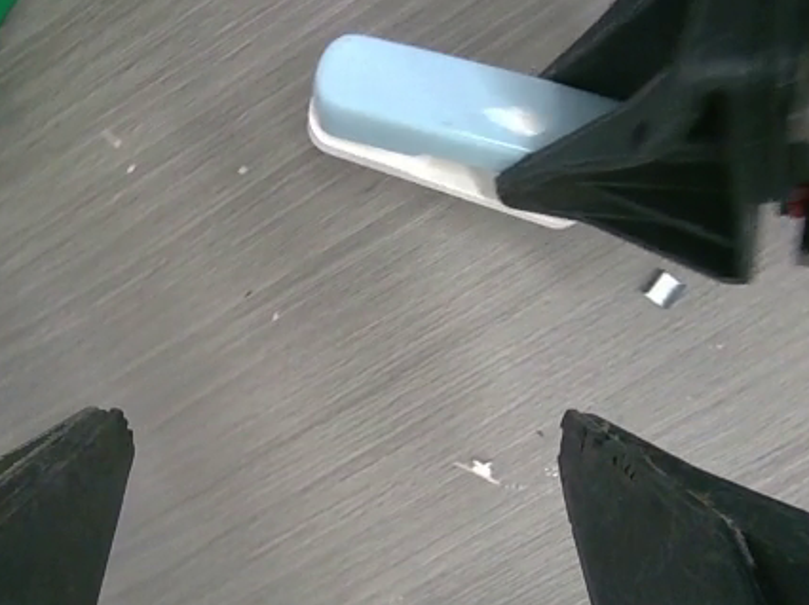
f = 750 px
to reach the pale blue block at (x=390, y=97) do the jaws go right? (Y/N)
Y

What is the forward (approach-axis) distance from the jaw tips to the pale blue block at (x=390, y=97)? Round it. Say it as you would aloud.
Eleven centimetres

